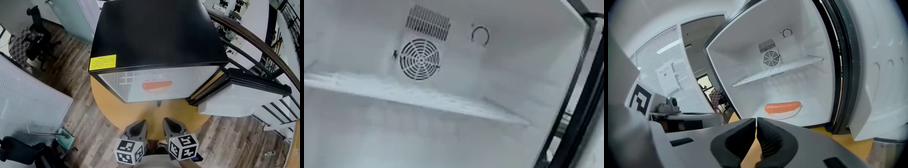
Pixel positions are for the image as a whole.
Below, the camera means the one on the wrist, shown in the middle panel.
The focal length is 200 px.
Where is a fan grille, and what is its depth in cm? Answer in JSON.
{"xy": [418, 60], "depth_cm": 38.1}
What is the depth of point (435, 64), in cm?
40.3
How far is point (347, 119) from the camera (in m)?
0.356
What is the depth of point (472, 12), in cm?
39.6
